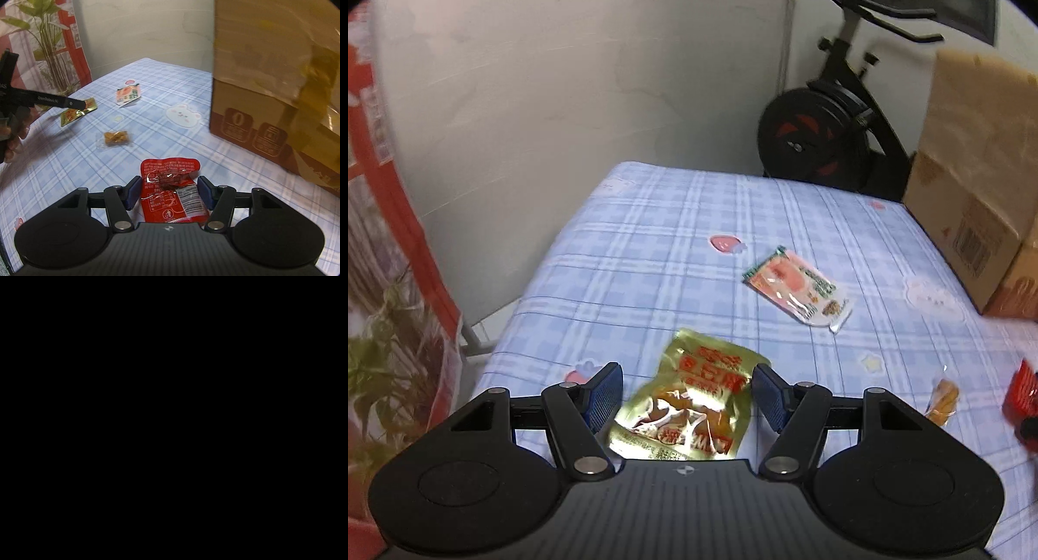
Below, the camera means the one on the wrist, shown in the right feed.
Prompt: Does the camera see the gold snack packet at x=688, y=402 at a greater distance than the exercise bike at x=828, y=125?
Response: No.

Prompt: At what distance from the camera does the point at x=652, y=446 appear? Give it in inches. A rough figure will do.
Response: 5 inches.

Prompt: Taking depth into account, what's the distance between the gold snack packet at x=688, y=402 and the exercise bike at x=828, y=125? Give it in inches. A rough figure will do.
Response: 43 inches.

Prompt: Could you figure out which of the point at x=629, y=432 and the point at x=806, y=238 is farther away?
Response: The point at x=806, y=238.

